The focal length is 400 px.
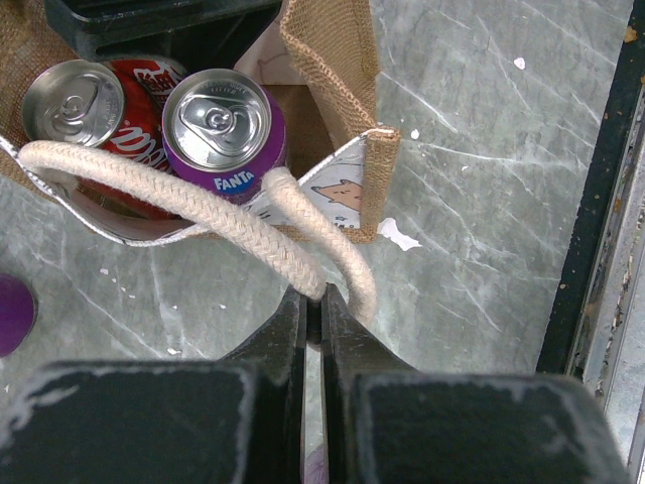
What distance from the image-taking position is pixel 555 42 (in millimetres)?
320

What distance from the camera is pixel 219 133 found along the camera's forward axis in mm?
195

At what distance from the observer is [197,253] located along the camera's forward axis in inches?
11.88

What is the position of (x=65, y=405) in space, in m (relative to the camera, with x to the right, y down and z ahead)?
(-0.023, 0.015, 0.036)

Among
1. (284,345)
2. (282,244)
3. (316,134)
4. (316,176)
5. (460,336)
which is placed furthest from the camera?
(316,134)

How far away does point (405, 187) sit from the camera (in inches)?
11.94

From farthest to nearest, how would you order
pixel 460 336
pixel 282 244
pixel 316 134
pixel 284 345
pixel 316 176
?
pixel 316 134
pixel 460 336
pixel 316 176
pixel 282 244
pixel 284 345

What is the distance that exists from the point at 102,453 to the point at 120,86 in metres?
0.212

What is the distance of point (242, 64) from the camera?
0.982ft

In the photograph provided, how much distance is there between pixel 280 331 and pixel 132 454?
62 millimetres

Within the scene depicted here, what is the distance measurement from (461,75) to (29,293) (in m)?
0.377

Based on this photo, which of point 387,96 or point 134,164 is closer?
point 134,164

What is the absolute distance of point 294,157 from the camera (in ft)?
1.010

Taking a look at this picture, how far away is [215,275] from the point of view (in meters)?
0.298

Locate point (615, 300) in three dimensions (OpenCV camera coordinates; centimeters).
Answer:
(21.2, 4.1, 28.2)

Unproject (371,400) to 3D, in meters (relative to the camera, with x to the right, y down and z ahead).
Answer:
(0.004, 0.014, 0.035)

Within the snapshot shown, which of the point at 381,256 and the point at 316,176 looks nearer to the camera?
the point at 316,176

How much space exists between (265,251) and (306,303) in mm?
21

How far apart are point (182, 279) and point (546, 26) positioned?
1.175 feet

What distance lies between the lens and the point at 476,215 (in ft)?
0.973

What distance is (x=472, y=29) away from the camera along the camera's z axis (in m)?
0.326

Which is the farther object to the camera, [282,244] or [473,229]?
[473,229]

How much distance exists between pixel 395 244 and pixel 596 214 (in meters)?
0.164
